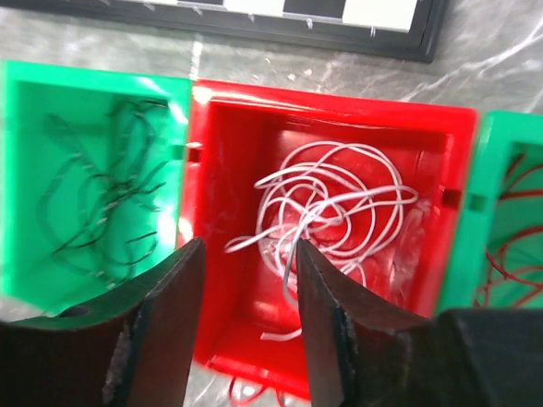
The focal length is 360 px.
The red bin at pixel <228, 157> lies ahead of the gripper tips, along the gripper axis, by 5.7 cm.
Measured sideways from the fingers, the position of the red bin at pixel <228, 157> is 1.3 cm left.
